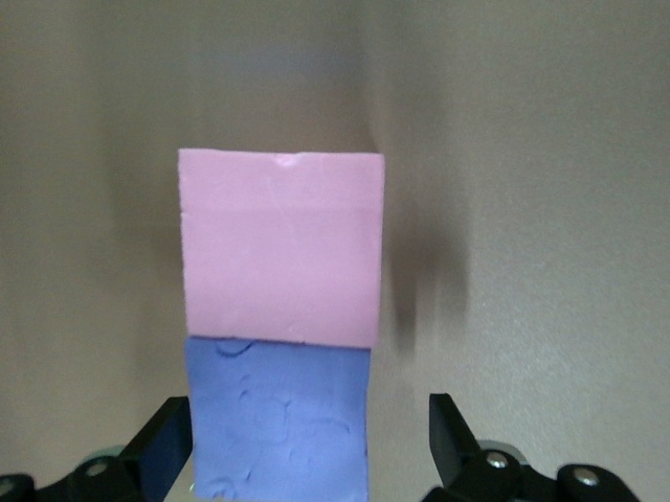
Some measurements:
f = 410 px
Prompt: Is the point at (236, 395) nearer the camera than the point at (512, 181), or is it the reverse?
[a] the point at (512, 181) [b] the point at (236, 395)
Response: b

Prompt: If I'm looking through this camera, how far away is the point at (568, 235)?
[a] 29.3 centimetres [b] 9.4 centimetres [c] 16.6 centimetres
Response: c

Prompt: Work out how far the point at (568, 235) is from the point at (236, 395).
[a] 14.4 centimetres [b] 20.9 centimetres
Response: a

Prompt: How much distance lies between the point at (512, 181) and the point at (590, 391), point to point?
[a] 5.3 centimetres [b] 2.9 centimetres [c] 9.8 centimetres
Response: c

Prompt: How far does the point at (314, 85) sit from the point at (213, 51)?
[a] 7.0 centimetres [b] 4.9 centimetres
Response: b

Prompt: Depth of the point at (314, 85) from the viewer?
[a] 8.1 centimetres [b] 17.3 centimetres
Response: b

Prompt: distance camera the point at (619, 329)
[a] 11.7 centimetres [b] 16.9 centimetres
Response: b

